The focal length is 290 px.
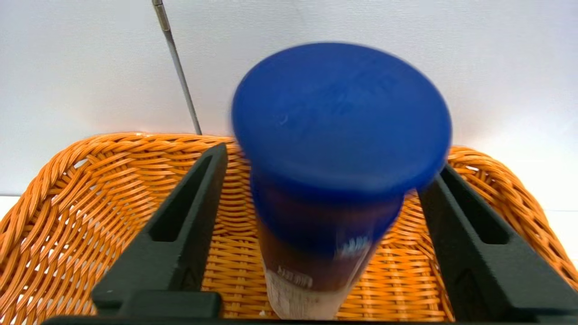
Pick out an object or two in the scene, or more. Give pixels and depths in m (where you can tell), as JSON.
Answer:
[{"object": "bottle", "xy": [338, 135]}, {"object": "wicker", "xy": [67, 189], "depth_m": 0.181}]

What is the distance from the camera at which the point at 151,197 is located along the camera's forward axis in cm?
22.1

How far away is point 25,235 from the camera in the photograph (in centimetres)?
16.0

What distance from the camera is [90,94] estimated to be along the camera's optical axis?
18.5 cm

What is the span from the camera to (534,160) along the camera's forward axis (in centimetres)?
22.2

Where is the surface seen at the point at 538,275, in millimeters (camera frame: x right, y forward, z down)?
(56, 66, 25)

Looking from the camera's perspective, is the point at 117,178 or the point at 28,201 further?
the point at 117,178

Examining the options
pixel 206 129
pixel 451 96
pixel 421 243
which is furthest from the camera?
pixel 421 243

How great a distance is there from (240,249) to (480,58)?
0.205 meters

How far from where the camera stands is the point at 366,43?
0.155m

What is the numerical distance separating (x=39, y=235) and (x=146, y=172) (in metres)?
0.068

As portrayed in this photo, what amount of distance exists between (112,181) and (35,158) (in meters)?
0.087

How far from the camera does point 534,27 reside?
0.480 ft

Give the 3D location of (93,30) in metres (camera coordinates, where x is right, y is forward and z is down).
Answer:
(-0.105, 0.154, -0.071)

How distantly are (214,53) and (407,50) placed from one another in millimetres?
106

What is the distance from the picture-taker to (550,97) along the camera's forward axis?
0.178 metres

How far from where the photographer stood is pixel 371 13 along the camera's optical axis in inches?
5.65

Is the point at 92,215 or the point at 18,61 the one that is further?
the point at 92,215
